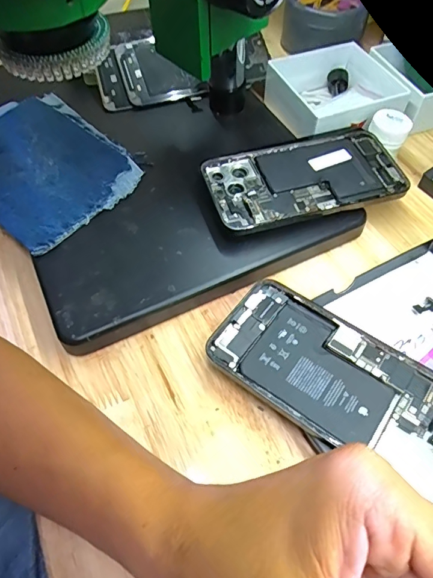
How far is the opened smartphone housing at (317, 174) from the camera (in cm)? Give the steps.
Edge pixels: (212, 200), (394, 159)
Real span ≈ 15.1 cm
Apparent span = √((394 - 212)² + (200 - 159)²) = 187 px
Focal length ≈ 420 px
Distance from the camera = focal length · real span / apparent span = 420 · 15.1 / 187 = 33.9 cm
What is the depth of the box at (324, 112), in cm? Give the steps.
Edge pixels: (266, 107), (394, 77)
Real span ≈ 13.5 cm
Apparent span = √((394 - 266)² + (107 - 77)²) = 131 px
Distance from the camera = focal length · real span / apparent span = 420 · 13.5 / 131 = 43.3 cm
